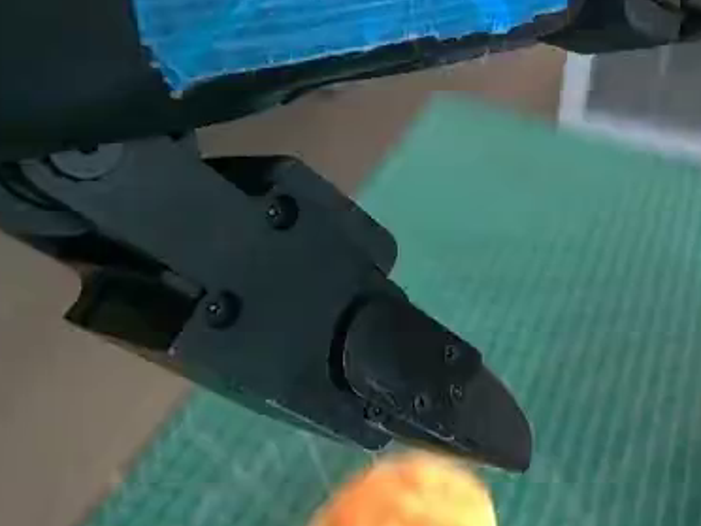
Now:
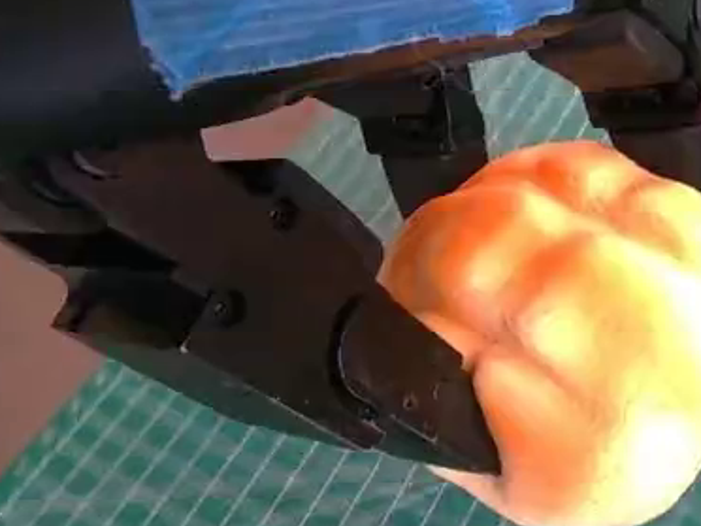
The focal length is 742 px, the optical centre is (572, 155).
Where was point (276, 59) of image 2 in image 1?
on the gripper
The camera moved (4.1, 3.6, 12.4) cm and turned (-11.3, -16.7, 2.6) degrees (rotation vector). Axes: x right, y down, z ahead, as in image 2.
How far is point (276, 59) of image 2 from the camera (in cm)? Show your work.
Same point in image 1: it moves with the camera, so can't triangulate
Estimated depth ≈ 6.2 cm
